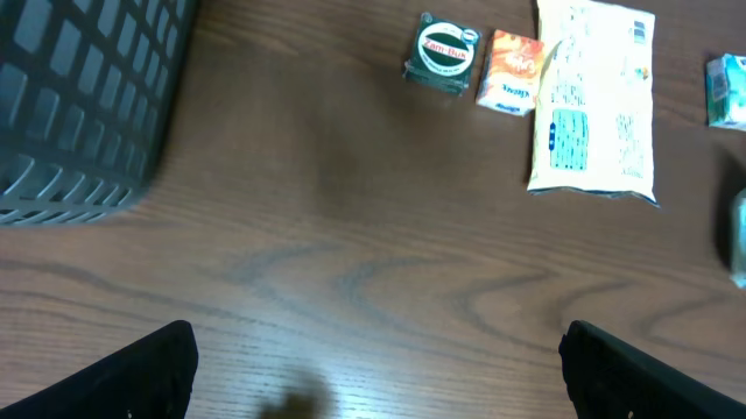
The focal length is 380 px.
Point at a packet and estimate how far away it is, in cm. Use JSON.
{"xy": [595, 104], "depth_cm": 36.3}
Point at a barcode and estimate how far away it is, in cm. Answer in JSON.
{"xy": [638, 33], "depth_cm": 37.7}
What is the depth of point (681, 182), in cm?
40.1
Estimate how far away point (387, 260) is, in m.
0.354
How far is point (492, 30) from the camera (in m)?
0.399
